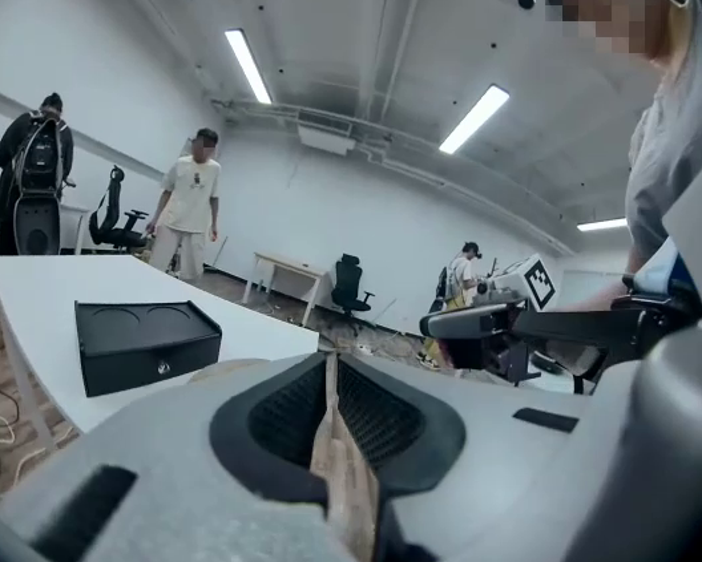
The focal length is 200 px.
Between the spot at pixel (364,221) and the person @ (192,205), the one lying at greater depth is the spot at pixel (364,221).
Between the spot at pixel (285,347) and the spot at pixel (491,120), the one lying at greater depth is the spot at pixel (491,120).
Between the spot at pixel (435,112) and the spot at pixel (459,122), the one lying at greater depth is the spot at pixel (435,112).
